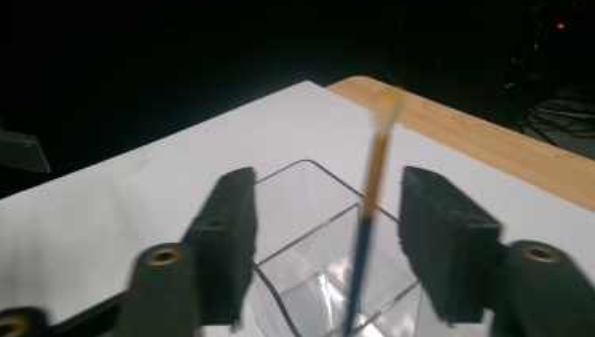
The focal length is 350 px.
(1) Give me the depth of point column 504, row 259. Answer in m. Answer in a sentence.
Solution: Measured from the camera, point column 504, row 259 is 0.067 metres away.
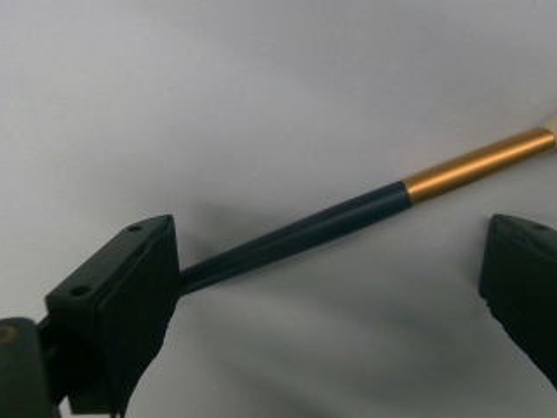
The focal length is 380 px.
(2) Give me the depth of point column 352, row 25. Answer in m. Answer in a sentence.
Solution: Measured from the camera, point column 352, row 25 is 0.107 metres away.
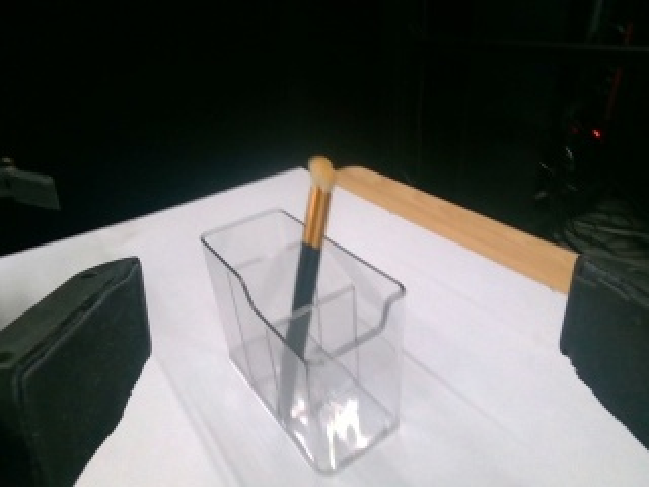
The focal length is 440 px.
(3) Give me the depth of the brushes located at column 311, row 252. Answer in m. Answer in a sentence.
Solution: Measured from the camera, the brushes located at column 311, row 252 is 0.274 metres away.
